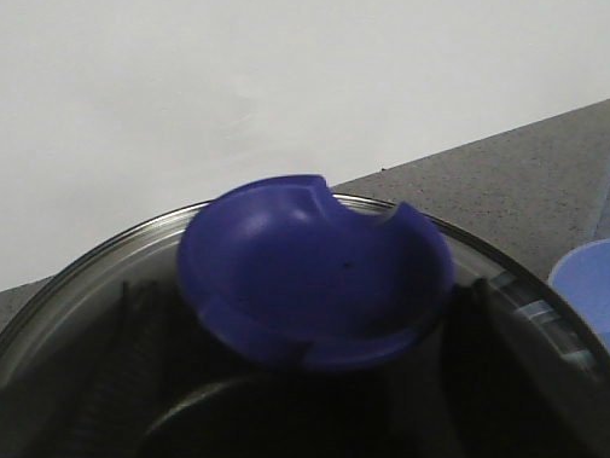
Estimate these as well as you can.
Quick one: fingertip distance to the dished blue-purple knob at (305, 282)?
1.0 cm
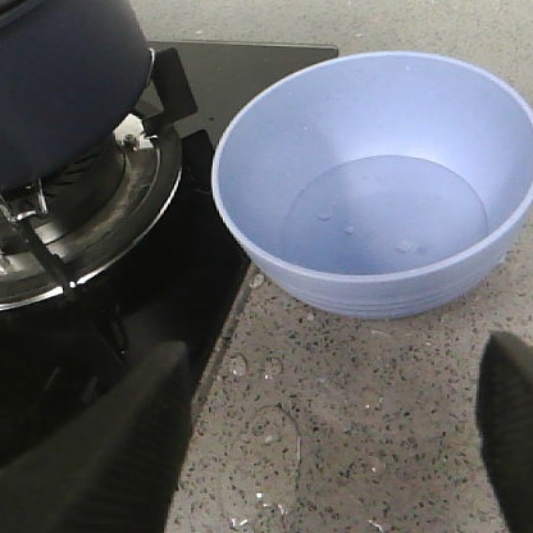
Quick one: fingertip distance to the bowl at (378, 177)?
23.7 cm
